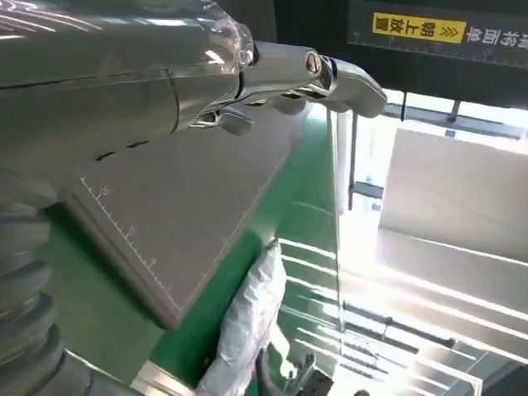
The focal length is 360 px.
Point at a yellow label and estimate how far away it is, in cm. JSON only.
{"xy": [407, 26], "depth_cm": 35.6}
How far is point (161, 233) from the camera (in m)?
0.33
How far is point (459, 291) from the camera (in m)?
3.07
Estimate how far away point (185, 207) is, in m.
0.35
